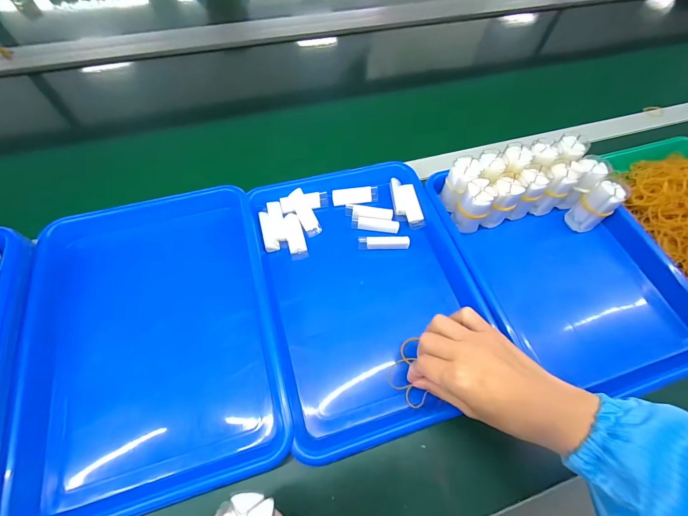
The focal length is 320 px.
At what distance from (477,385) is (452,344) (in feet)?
0.132

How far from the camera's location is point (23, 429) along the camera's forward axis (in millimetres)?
293

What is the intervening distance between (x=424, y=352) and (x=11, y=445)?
38.2 centimetres

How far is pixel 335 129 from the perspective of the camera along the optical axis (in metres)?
1.158

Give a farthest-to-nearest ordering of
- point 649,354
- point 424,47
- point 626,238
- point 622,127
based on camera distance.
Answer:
point 424,47 → point 622,127 → point 626,238 → point 649,354

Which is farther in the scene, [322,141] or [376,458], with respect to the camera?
[322,141]

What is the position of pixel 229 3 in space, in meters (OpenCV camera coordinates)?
(-0.438, -0.969, 1.205)

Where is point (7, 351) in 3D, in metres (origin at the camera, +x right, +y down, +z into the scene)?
(-0.330, 0.091, 0.310)

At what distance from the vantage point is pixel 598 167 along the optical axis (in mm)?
396

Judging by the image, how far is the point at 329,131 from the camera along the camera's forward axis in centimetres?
116.6

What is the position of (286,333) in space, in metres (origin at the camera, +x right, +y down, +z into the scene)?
(-0.066, 0.086, 0.361)

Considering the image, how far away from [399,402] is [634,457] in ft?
0.605

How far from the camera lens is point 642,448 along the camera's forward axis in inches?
8.33

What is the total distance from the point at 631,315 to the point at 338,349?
0.363 metres

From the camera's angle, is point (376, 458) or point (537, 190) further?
point (537, 190)

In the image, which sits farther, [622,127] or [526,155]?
[622,127]

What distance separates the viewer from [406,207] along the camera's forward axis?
0.437m

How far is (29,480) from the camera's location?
0.281 metres

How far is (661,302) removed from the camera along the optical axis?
39.2 cm

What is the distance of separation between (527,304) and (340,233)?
0.249m

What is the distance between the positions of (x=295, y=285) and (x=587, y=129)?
2.023ft

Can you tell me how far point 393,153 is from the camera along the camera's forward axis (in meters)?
1.184

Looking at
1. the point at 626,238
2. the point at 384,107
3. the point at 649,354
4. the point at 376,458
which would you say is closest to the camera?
the point at 376,458
